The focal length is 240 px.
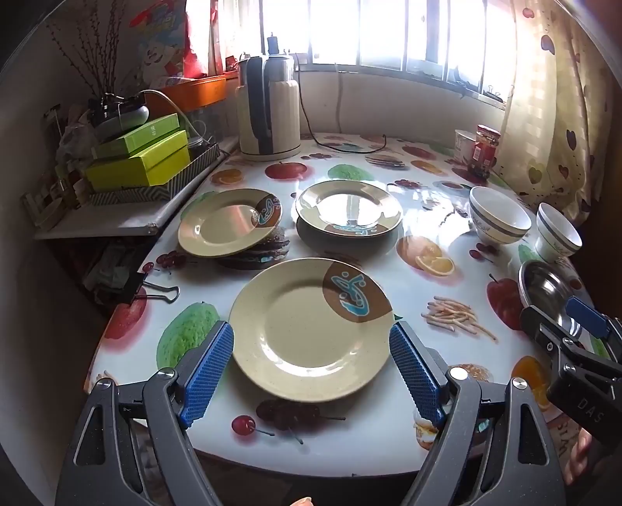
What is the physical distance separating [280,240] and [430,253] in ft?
0.638

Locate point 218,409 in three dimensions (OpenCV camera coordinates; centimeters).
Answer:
(-7.4, 12.1, 15.8)

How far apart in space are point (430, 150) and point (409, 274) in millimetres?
533

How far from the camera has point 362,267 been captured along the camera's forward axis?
265 mm

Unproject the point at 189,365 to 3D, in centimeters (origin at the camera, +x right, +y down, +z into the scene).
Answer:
(-4.5, 3.9, 7.6)

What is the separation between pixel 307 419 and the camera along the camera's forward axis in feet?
0.510

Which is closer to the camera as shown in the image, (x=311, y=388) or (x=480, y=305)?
(x=311, y=388)

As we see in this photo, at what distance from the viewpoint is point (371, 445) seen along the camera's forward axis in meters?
0.137

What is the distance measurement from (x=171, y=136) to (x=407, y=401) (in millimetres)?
591

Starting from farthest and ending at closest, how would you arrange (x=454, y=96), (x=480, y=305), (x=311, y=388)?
(x=454, y=96)
(x=480, y=305)
(x=311, y=388)

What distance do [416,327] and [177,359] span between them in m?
0.231

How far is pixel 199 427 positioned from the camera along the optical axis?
0.144m

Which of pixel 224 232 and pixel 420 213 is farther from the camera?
pixel 420 213

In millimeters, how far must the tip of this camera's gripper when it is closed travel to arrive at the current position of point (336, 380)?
75

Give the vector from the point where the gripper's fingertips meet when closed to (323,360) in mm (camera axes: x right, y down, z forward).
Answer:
(12, 49, 59)

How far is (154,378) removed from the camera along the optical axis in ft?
0.211

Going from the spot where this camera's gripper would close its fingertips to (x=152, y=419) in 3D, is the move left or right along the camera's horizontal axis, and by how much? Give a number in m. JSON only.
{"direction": "left", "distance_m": 0.046}

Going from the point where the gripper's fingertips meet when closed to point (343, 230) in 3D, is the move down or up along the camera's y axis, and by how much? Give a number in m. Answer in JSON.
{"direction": "up", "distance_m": 0.072}

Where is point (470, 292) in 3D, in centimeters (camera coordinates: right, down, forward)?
(19.0, 3.6, 23.4)

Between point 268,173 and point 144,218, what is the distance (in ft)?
0.836

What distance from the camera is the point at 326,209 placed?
331 mm

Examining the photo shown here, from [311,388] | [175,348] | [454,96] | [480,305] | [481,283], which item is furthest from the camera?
[454,96]

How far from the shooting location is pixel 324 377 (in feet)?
0.578

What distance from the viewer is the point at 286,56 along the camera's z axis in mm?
360

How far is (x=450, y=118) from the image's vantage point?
569 millimetres

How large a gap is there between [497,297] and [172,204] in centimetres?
54.1

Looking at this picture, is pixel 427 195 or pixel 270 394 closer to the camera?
pixel 270 394
